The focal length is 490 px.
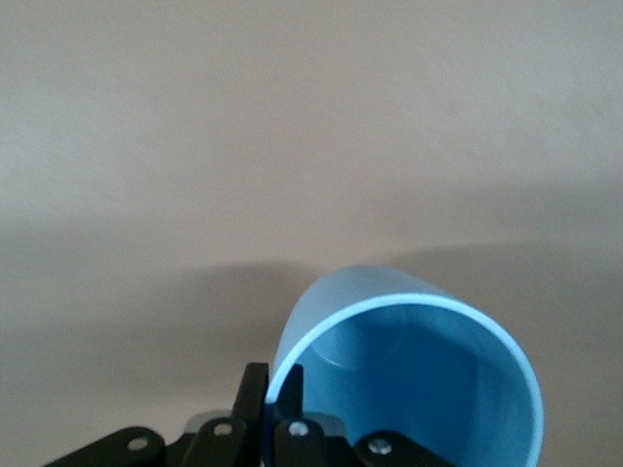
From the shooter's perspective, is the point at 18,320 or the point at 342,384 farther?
the point at 18,320

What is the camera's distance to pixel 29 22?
0.273 m

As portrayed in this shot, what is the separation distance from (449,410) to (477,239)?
0.144 meters

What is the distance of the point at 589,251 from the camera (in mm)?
300

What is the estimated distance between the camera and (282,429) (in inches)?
4.75

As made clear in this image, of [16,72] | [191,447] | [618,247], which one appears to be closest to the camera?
[191,447]

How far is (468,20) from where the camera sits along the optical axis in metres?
0.281

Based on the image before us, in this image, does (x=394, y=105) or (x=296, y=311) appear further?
(x=394, y=105)

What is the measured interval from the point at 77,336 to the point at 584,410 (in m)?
0.323

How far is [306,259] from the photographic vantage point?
296 millimetres

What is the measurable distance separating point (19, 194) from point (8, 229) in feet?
0.075

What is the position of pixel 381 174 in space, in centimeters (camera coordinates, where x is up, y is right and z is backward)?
(3.5, 4.2, -29.1)

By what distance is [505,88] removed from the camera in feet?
0.939

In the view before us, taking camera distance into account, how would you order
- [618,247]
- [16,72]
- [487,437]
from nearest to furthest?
1. [487,437]
2. [16,72]
3. [618,247]

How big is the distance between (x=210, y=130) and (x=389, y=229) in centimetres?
12.1

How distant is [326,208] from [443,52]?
4.47 inches

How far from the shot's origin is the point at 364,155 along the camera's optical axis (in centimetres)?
28.9

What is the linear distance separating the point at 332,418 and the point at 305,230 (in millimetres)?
167

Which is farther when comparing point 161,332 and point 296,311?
point 161,332

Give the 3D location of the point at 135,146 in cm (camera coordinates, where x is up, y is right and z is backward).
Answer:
(5.1, -10.4, -28.4)

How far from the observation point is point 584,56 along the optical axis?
0.285 m

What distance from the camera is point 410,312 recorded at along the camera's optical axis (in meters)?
0.232

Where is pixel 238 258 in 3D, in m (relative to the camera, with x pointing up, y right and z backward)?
(-0.015, -0.044, -0.295)
